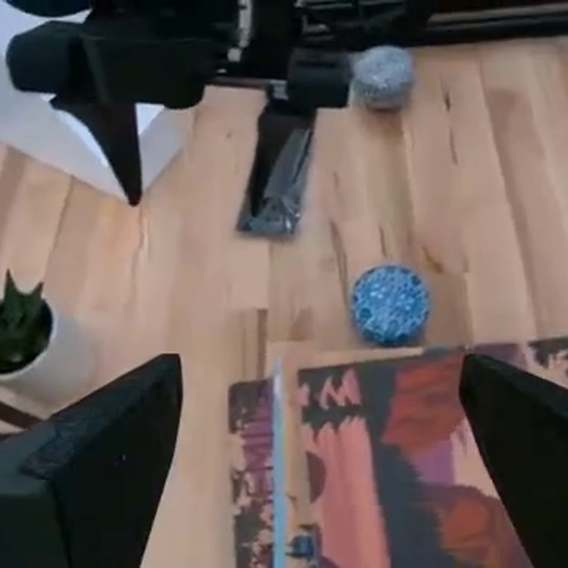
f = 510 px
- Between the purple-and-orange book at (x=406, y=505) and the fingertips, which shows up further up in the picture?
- the fingertips
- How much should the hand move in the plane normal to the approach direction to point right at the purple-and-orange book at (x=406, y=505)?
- right 6.9 centimetres; down 18.6 centimetres
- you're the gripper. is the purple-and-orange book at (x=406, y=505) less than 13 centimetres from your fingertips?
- no
